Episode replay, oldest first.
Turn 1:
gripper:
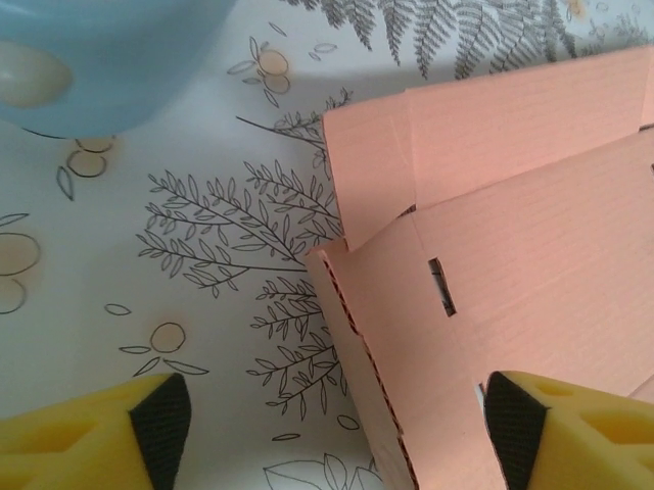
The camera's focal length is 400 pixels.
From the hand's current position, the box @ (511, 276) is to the right.
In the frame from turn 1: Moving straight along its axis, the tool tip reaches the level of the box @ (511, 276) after 55 millimetres.
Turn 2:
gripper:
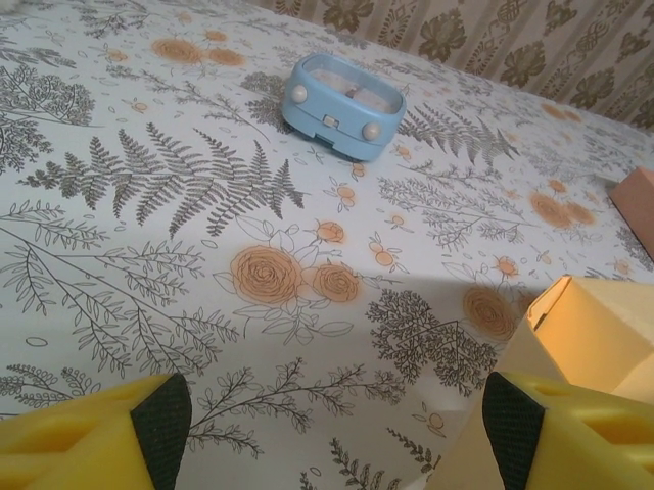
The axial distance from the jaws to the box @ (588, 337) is 42 millimetres.
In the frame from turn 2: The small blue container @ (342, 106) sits 279 millimetres from the camera.
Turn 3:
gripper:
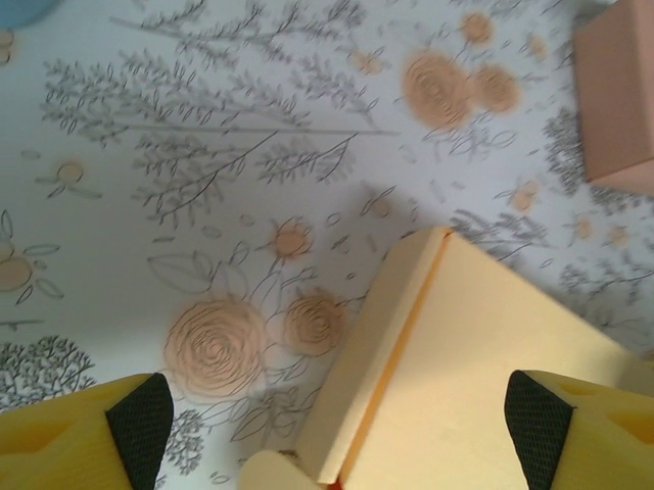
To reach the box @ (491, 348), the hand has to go right.
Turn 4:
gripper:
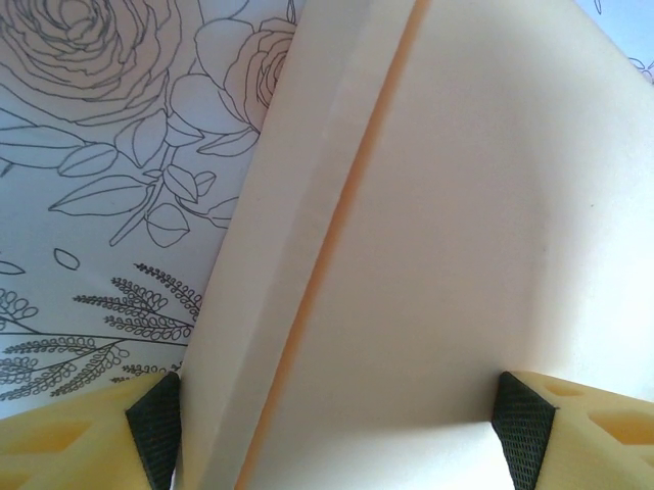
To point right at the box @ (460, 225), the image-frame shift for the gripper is up.
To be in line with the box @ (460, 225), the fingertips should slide 24 millimetres to the right.
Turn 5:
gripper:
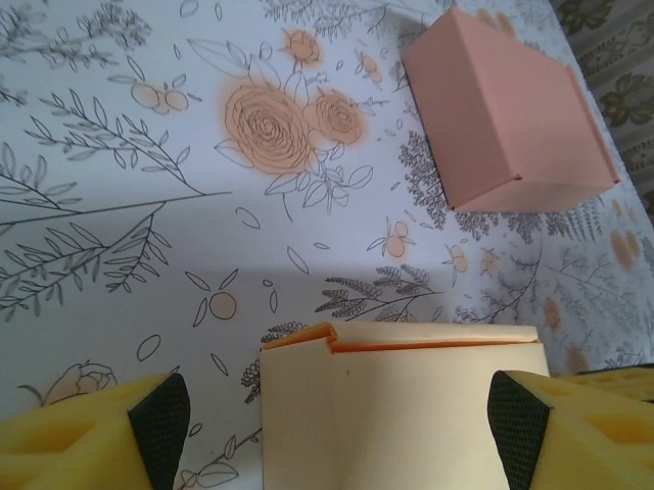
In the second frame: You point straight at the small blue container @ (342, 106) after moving 6 millimetres to the right and 38 millimetres up.
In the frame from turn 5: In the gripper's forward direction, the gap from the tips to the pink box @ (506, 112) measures 150 millimetres.
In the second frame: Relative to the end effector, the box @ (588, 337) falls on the right.
